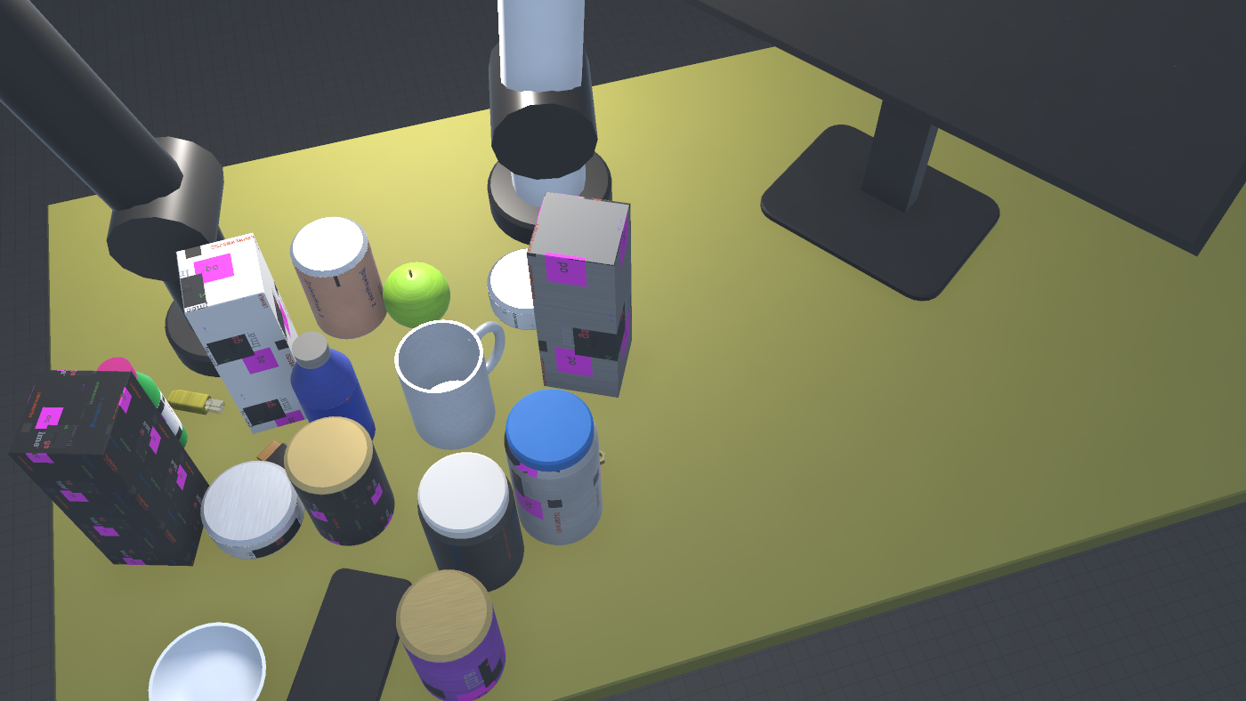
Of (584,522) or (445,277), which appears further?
(445,277)

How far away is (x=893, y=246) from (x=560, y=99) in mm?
389

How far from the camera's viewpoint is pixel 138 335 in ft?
3.74

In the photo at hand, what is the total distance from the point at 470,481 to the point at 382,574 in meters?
0.16

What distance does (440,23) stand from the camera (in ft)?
8.45

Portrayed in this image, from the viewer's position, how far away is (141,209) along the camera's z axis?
0.93 m

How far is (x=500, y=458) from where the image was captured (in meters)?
1.05

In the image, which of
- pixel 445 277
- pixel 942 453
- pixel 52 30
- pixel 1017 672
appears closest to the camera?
pixel 52 30

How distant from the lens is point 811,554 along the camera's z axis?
1.00 m

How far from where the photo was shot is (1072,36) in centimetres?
92.1

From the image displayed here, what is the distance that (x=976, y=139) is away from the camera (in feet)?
3.48

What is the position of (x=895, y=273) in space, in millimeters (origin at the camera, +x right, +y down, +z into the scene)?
(283, -80, 1160)

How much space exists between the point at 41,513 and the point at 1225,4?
185.0 centimetres

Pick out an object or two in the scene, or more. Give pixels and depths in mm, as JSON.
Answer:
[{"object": "can", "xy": [339, 277], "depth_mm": 1050}, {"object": "box", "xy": [112, 466], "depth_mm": 844}]

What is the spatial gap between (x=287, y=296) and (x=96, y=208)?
0.26m

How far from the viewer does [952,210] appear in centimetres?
120.8

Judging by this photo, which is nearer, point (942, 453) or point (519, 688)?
point (519, 688)

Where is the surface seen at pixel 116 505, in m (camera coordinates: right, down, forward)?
(-0.407, 0.125, 0.899)
